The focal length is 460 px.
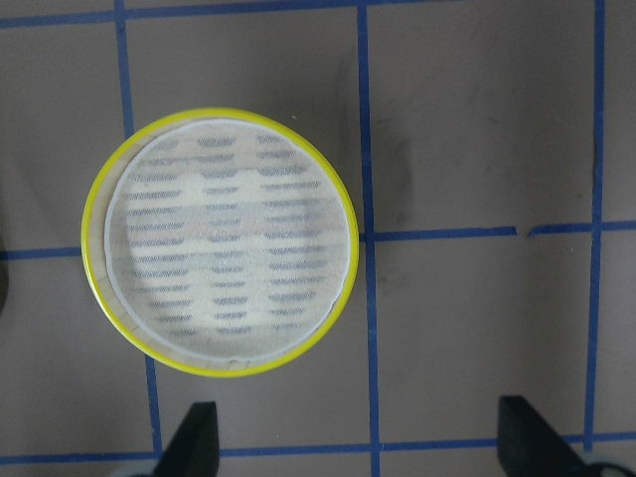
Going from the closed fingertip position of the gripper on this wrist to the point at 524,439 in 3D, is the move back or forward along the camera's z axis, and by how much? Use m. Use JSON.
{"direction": "back", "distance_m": 0.032}

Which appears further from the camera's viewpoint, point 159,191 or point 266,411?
point 266,411

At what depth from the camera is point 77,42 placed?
0.460m

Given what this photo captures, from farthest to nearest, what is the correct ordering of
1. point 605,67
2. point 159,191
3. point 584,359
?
point 584,359, point 605,67, point 159,191

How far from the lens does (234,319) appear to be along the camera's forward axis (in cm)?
40.5

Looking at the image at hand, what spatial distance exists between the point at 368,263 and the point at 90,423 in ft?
1.181

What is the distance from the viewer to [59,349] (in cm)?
50.3

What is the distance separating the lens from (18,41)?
18.11 inches

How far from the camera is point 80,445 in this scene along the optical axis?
519 millimetres

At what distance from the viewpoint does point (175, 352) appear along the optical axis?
393 mm

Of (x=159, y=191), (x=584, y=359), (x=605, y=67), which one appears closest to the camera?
(x=159, y=191)

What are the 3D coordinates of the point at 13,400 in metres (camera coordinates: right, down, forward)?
(-0.349, 0.186, 0.512)

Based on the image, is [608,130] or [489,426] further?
[489,426]

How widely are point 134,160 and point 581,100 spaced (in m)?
0.432

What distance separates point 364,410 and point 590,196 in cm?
33.3

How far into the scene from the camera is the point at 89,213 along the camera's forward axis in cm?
36.7

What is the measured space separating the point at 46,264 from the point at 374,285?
352 mm

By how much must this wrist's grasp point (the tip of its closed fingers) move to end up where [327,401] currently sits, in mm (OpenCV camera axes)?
(-7, 124, 349)

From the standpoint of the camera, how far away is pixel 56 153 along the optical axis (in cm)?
47.5

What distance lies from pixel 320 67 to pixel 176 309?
27.2 centimetres

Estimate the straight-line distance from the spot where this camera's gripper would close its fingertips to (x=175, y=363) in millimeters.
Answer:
257

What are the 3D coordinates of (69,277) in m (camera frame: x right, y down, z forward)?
(-0.274, 0.045, 0.492)

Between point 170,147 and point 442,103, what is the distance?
268 millimetres

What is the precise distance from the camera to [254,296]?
1.320ft

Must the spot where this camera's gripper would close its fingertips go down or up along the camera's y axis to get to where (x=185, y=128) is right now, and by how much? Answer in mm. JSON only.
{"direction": "up", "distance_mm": 148}

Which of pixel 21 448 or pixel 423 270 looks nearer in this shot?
pixel 423 270

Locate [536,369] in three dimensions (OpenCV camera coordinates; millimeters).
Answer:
(232, 146, 501)
